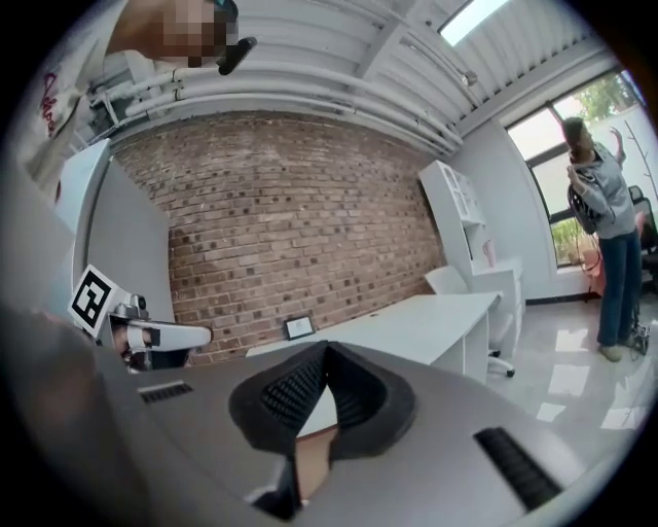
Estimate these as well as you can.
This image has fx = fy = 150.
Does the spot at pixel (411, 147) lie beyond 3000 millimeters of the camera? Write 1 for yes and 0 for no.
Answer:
0
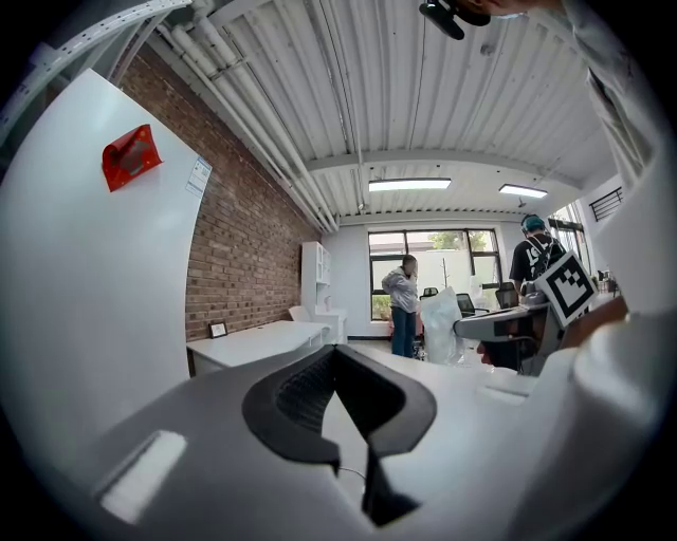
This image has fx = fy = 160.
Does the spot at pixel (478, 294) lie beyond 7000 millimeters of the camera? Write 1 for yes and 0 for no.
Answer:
0
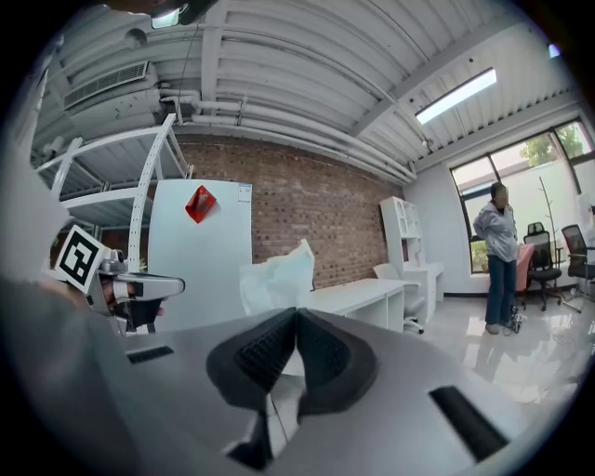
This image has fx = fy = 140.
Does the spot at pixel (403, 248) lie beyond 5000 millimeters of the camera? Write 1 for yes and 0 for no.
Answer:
0
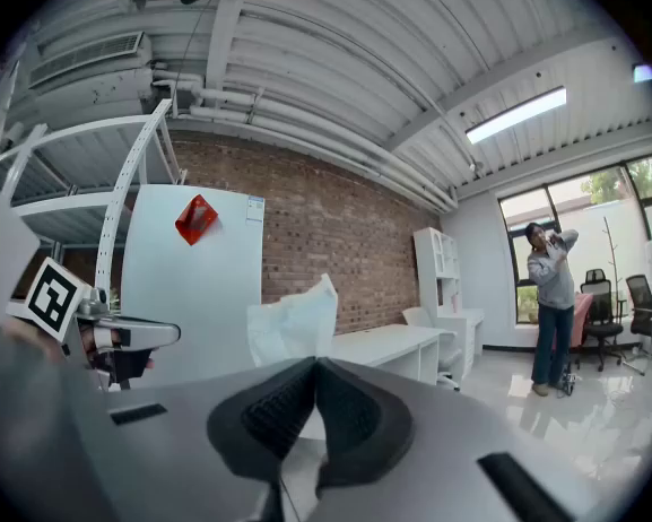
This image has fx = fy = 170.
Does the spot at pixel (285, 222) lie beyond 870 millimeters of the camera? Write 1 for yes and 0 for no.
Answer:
1
